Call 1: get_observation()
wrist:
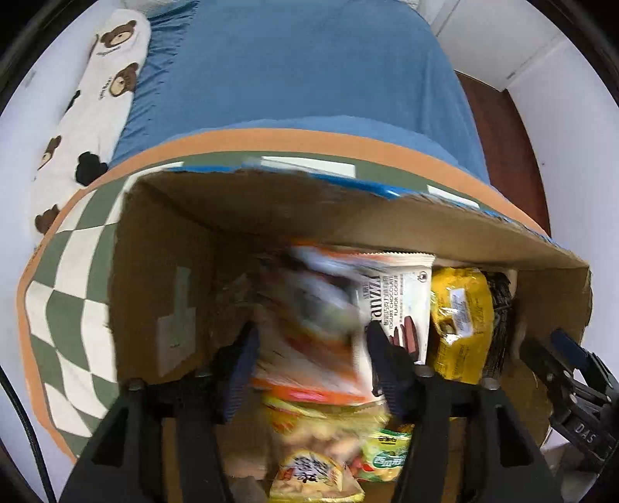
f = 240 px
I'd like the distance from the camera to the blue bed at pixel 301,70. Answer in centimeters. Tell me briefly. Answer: Around 51.2 cm.
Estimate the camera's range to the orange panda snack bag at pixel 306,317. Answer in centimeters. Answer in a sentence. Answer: It's 13.3 cm away.
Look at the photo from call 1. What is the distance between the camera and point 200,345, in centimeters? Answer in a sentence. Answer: That's 13.5 cm.
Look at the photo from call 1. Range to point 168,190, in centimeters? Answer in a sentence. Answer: It's roughly 7.0 cm from the lens.
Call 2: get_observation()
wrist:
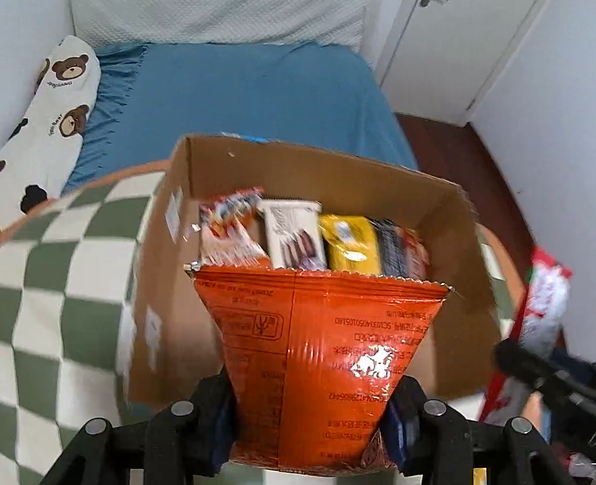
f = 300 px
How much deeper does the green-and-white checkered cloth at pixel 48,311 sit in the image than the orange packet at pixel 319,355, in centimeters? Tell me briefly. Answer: Around 17.0 cm deeper.
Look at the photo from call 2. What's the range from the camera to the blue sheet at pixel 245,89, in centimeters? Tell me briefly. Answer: 100.7 cm.
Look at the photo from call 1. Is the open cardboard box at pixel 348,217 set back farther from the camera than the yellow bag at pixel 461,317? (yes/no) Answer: no
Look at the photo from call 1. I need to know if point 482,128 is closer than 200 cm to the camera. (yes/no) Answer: yes
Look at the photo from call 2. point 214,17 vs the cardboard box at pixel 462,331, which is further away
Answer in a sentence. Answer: My answer is point 214,17.
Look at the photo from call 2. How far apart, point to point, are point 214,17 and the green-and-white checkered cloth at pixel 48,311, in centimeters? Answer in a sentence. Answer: I get 139.5 cm.
